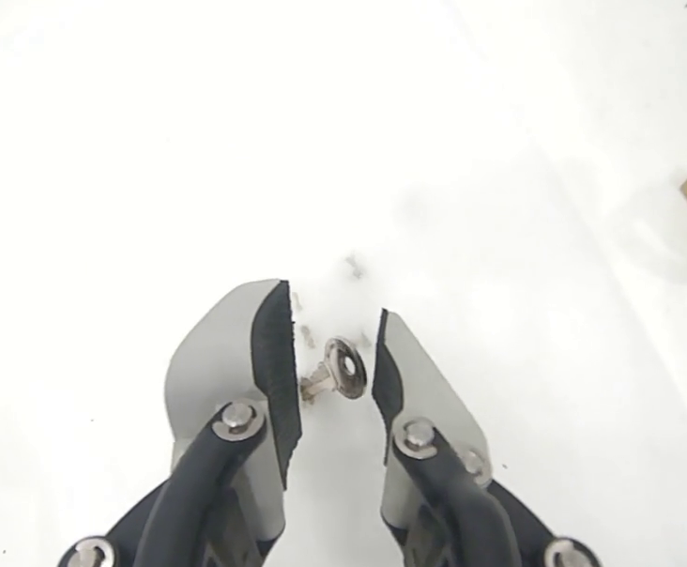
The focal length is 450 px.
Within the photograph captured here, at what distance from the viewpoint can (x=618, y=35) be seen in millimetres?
172

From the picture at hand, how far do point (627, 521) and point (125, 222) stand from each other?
210 millimetres

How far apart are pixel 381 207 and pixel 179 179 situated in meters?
0.08

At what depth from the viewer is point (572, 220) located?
15.8 cm

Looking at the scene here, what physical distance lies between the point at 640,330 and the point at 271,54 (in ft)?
0.56

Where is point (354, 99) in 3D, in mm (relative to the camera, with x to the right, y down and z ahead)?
(4, -70, 177)

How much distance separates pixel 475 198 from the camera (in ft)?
0.54

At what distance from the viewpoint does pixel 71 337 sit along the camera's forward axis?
0.17 meters

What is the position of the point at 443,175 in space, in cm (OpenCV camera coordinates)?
(3.6, -3.9, 16.7)

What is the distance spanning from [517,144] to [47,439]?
210 millimetres

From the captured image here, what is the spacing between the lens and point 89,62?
0.20 metres

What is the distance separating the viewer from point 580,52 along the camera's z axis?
17.2 cm

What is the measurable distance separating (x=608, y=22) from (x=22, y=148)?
241 mm

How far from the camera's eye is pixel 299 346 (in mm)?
159

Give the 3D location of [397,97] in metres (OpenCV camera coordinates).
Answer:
(0.020, -0.070, 0.176)

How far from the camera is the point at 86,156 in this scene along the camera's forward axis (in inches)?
7.34

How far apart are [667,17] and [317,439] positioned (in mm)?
205

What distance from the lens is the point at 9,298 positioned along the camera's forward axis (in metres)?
0.18
